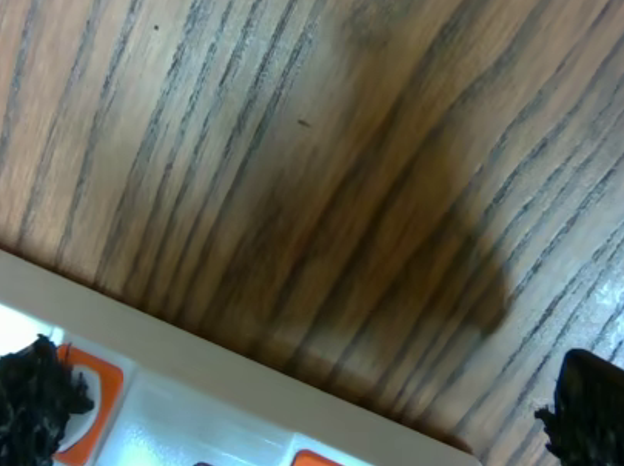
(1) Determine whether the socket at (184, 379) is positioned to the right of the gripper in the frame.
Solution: nope
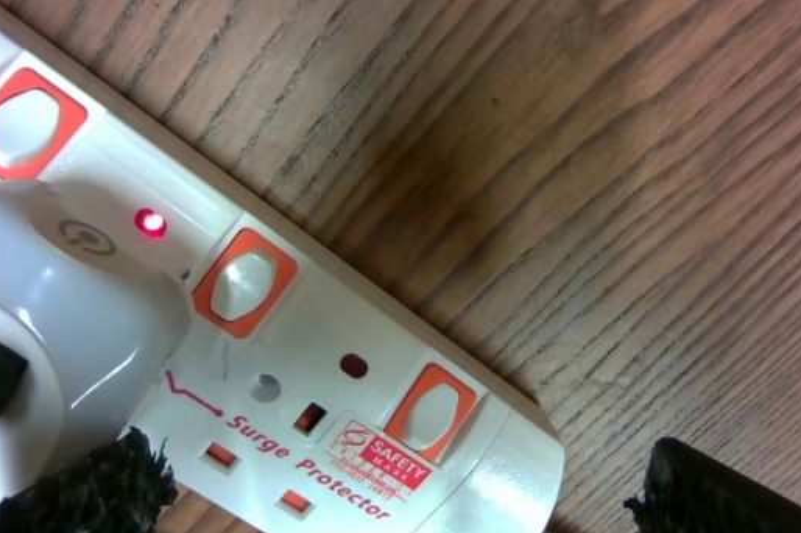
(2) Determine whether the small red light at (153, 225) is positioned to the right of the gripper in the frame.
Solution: nope
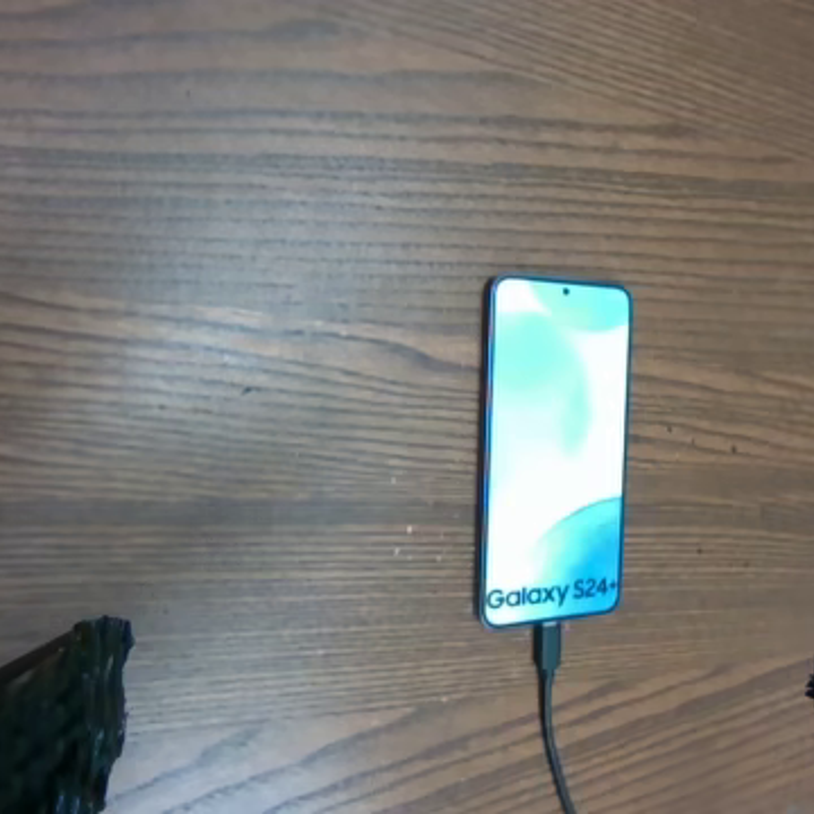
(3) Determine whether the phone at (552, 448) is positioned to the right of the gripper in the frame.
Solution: yep
